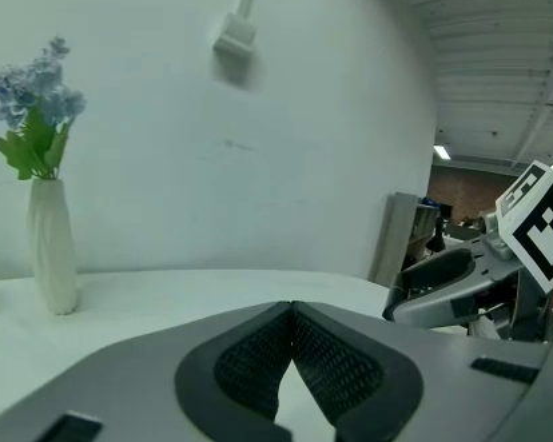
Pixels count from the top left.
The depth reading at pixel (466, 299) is 12.2 centimetres.
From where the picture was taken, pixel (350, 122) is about 72.2 centimetres away.
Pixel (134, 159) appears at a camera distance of 36.4 centimetres.
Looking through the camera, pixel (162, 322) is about 30.4 centimetres away.
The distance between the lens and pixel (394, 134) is 97.6 centimetres.
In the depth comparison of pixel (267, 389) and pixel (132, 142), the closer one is pixel (267, 389).
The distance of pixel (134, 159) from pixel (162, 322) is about 32.0 centimetres.
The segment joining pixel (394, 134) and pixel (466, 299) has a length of 114.4 centimetres.
